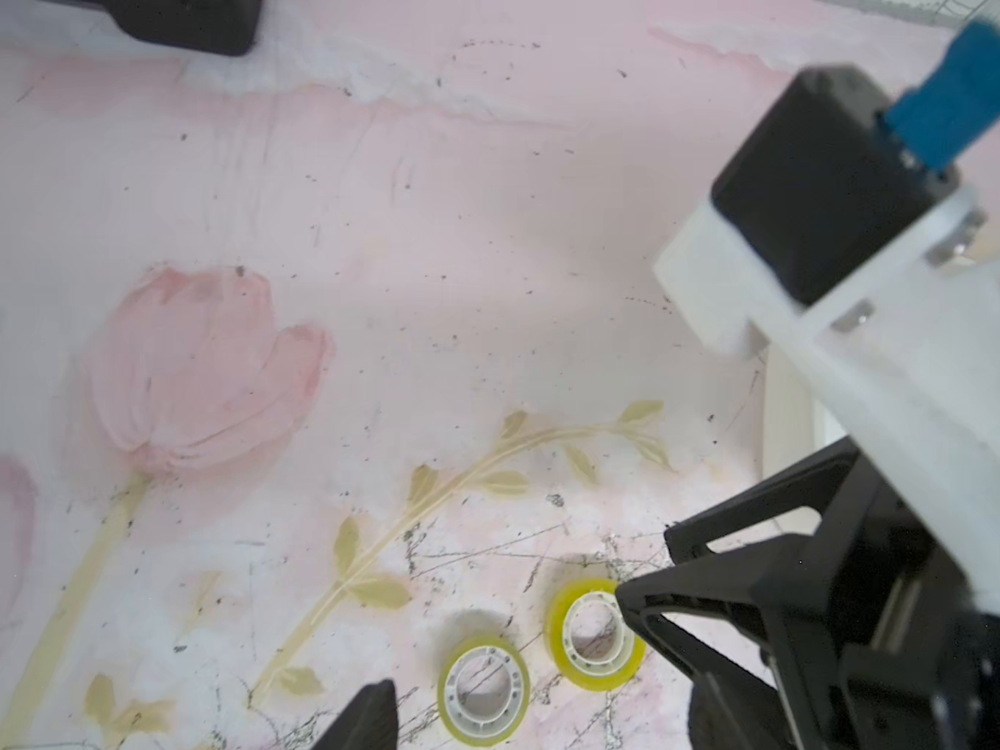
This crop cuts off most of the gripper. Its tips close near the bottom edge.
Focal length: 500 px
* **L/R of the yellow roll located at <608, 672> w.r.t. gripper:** Right.
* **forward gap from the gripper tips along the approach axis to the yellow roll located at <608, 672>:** 9.8 centimeters.
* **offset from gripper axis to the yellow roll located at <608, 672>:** Right 3.0 centimeters and down 11.3 centimeters.
